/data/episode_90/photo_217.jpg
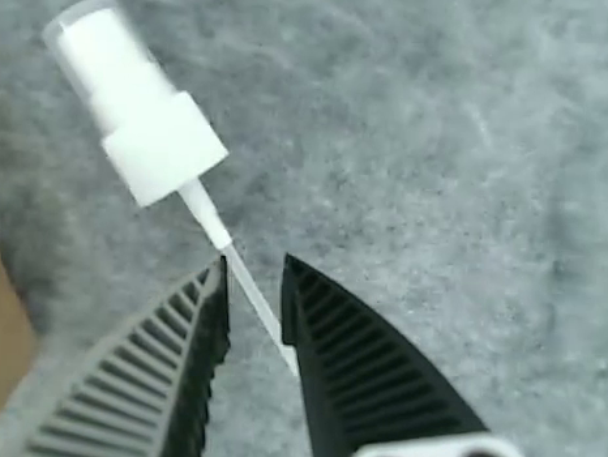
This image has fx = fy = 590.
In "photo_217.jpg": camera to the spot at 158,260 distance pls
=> 0.159 metres
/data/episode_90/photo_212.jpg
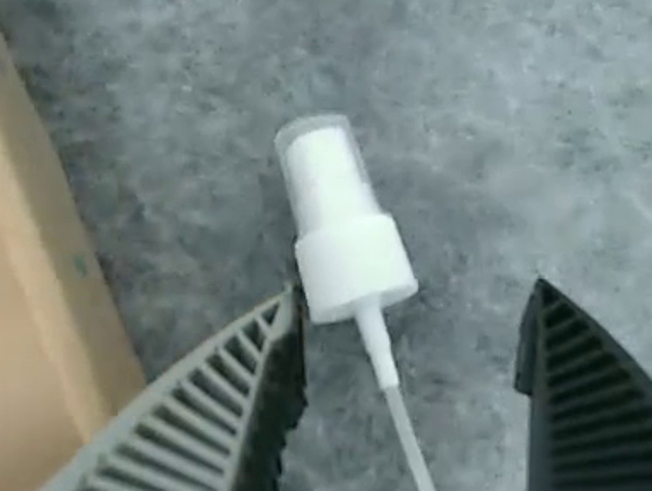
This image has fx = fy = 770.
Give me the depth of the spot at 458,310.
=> 0.186 metres
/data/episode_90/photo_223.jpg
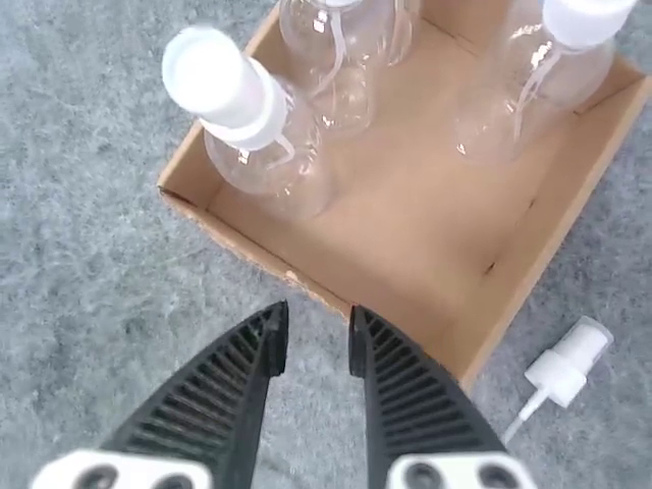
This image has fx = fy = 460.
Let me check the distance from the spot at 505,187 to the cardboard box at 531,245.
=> 0.058 metres
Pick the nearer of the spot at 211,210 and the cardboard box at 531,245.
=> the cardboard box at 531,245
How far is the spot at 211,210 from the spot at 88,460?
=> 0.189 metres
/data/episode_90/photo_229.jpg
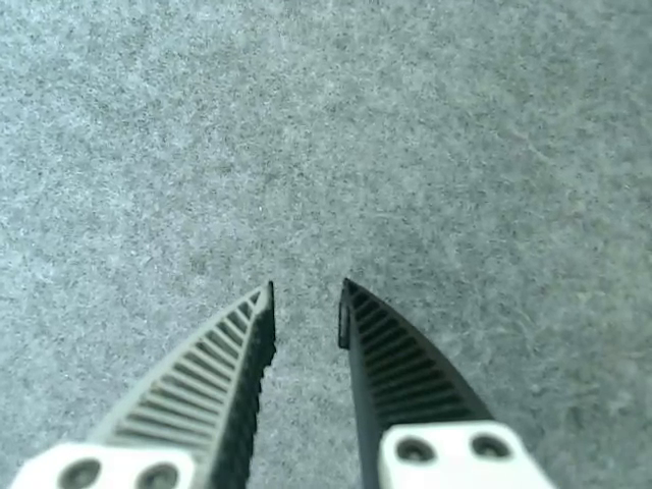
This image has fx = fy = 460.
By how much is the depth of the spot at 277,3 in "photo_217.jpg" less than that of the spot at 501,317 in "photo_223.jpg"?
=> 0.035 metres
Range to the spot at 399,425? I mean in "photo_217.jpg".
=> 0.087 metres
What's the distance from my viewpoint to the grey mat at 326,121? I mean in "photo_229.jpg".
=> 0.238 metres
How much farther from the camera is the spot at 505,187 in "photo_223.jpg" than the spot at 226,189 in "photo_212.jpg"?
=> 0.061 metres
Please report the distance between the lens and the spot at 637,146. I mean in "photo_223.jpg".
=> 0.256 metres
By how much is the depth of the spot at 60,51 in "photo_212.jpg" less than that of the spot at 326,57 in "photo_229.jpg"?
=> 0.035 metres
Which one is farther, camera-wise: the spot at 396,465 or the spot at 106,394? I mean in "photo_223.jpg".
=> the spot at 106,394
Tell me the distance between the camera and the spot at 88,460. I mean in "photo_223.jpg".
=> 0.077 metres
